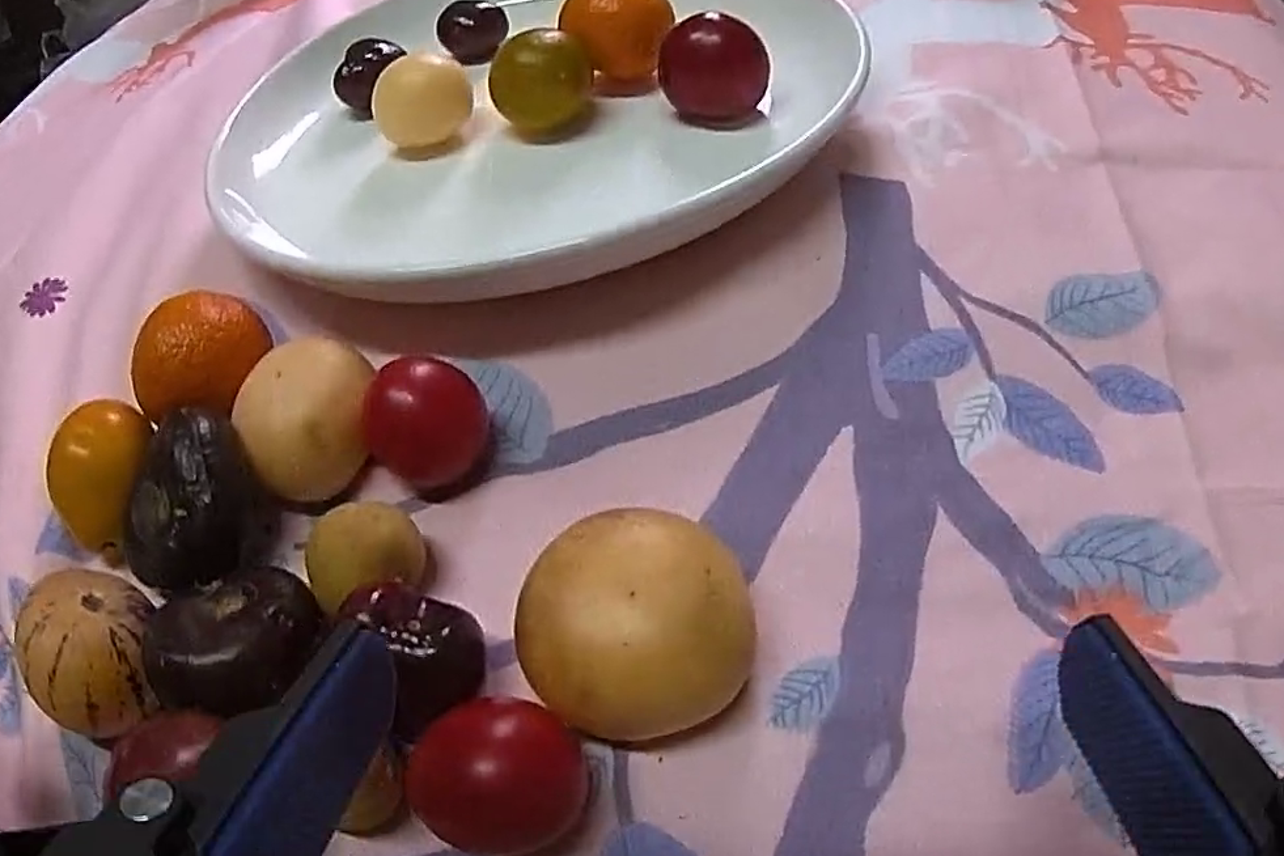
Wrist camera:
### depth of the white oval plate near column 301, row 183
10.8in.

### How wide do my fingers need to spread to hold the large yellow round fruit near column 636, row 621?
1.8in.

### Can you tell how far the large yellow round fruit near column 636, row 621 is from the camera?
5.4in.

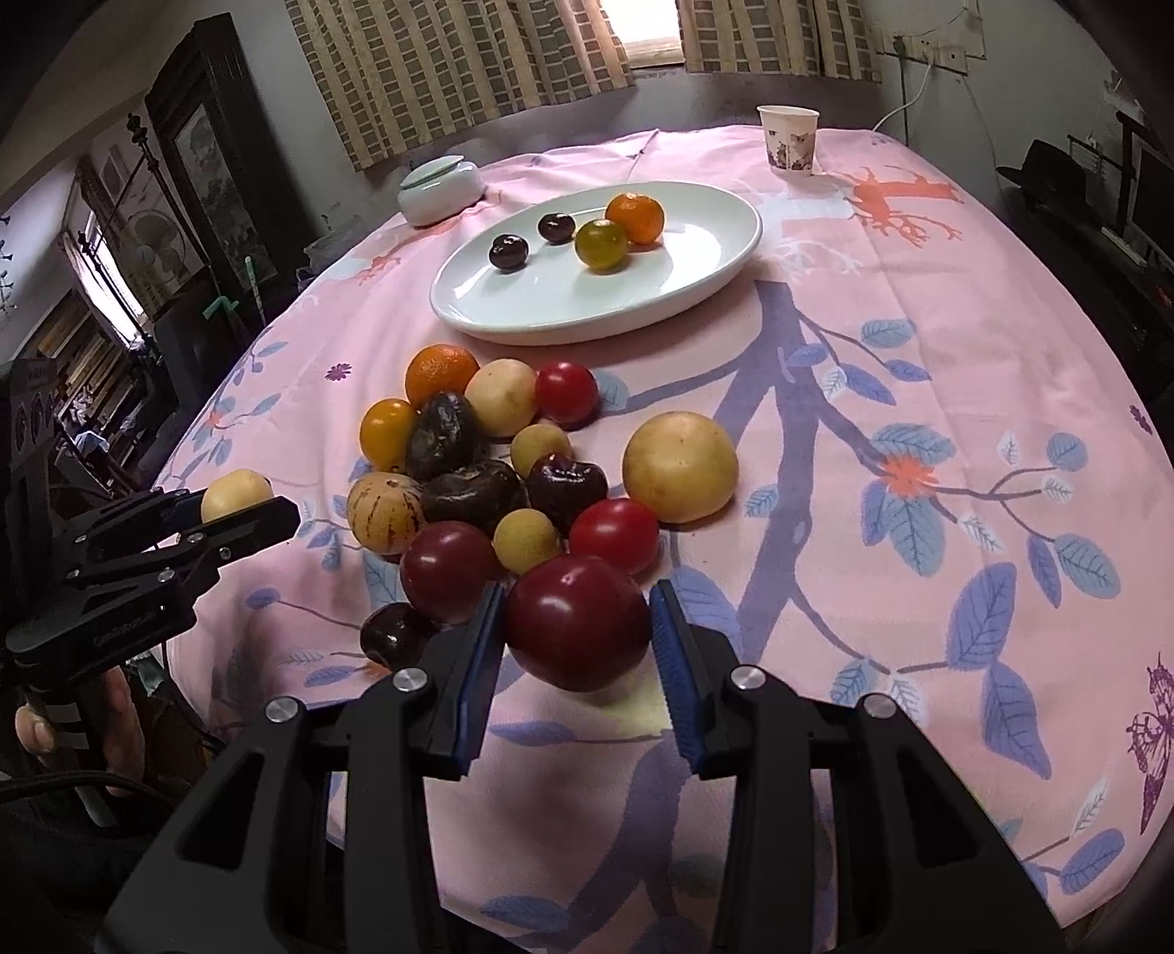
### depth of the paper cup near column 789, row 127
13.3in.

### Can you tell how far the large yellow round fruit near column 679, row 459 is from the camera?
6.4in.

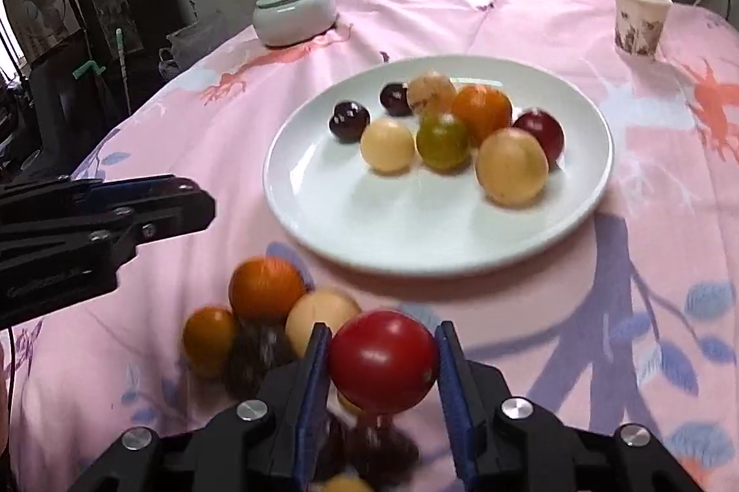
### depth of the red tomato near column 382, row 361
3.9in.

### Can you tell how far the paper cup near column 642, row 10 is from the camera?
12.5in.

